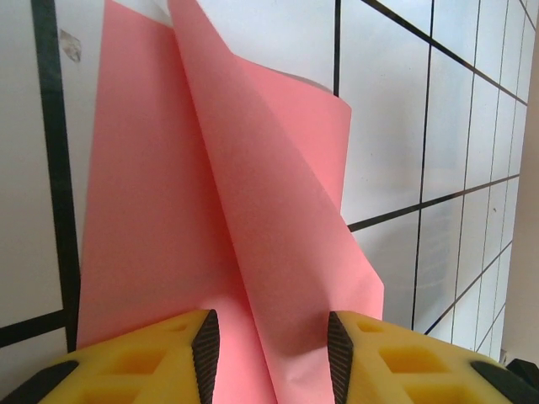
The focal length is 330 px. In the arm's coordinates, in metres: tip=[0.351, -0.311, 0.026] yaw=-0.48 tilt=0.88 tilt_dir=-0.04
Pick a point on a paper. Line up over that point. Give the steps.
Paper: pixel (220, 151)
Where the gripper would land: (244, 312)
Error right in the picture ~ -0.009 m
Error up in the picture ~ 0.048 m
Picture right, in the arm's axes = (cos(yaw), sin(yaw)) = (cos(-0.48), sin(-0.48)) = (0.887, -0.462)
Picture up, in the arm's axes = (-sin(yaw), cos(yaw)) = (0.462, 0.887)
Move = error right * picture right + error up * picture up = -0.009 * (0.887, -0.462) + 0.048 * (0.462, 0.887) = (0.014, 0.047) m
New position = tip + move = (0.351, -0.311) + (0.014, 0.047) = (0.365, -0.264) m
Distance to move = sqrt(0.014**2 + 0.047**2) = 0.049 m
Lined up already (within 0.02 m)? 0.049 >= 0.02, so no
